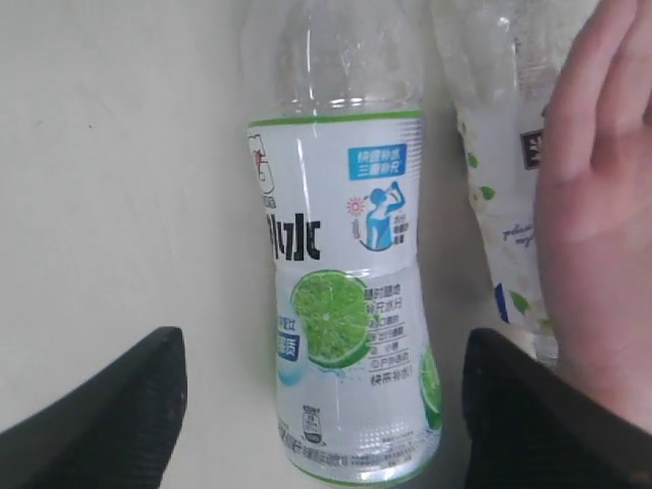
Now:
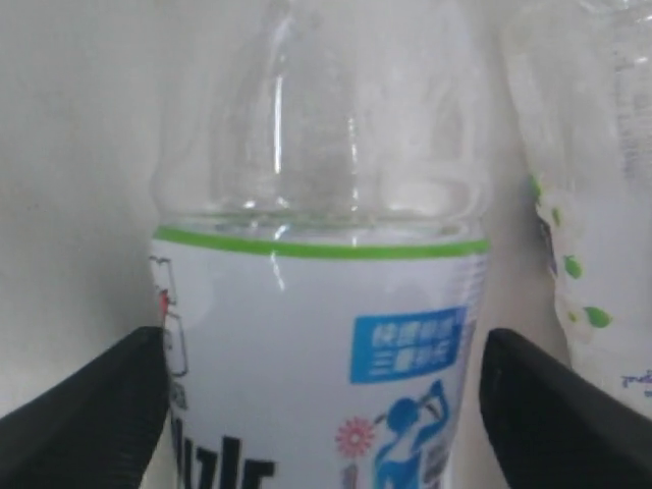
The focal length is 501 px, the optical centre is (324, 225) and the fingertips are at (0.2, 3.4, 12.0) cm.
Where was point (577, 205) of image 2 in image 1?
[472, 117]
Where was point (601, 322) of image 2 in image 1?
[489, 196]
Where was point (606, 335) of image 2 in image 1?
[492, 205]
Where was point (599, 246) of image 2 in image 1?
[487, 144]
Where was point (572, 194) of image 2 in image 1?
[469, 109]
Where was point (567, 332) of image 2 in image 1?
[475, 211]
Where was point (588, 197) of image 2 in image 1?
[480, 111]
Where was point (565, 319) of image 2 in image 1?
[472, 200]
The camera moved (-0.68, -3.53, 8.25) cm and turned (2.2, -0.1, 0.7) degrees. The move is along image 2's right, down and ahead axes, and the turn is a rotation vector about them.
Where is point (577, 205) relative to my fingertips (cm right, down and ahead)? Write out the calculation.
In image 1: (472, 117)
Lens distortion: small
Without the rotation = (472, 117) rotated by (-2.2, 0.1, -0.7) degrees = (471, 135)
Disparity in x = 471 - 577 = -106 px
Pixels from centre = 471 - 324 = 147 px
Depth = (focal length · move right - pixels from centre · move ahead) / disparity = (501 · (-0.68) - 147 · 8.25) / (-106) = (-340.68 - 1212.75) / (-106) = -1553.43 / (-106) = 14.7 cm
Right of the camera = (x - centre x) · depth / focal length = (577 - 324) · 14.7 / 501 = 7.4 cm
Down from the camera = (y - centre y) · depth / focal length = (205 - 225) · 14.7 / 501 = -0.6 cm
From the fingertips = (right, down, depth) - fingertips = (7.4, -0.6, 14.7) - (0.2, 3.4, 12.0) = (7.2, -4.0, 2.7) cm
Would the fingertips close on that exact spot? no
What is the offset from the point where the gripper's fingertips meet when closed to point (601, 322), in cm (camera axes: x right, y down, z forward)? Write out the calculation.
In image 1: (489, 196)
Lens distortion: small
Without the rotation = (489, 196) rotated by (-2.2, 0.1, -0.7) degrees = (489, 213)
Disparity in x = 489 - 601 = -112 px
Pixels from centre = 489 - 324 = 165 px
Depth = (focal length · move right - pixels from centre · move ahead) / disparity = (501 · (-0.68) - 165 · 8.25) / (-112) = (-340.68 - 1361.25) / (-112) = -1701.93 / (-112) = 15.2 cm
Right of the camera = (x - centre x) · depth / focal length = (601 - 324) · 15.2 / 501 = 8.4 cm
Down from the camera = (y - centre y) · depth / focal length = (322 - 225) · 15.2 / 501 = 2.9 cm
From the fingertips = (right, down, depth) - fingertips = (8.4, 2.9, 15.2) - (0.2, 3.4, 12.0) = (8.2, -0.5, 3.2) cm
Would the fingertips close on that exact spot? no
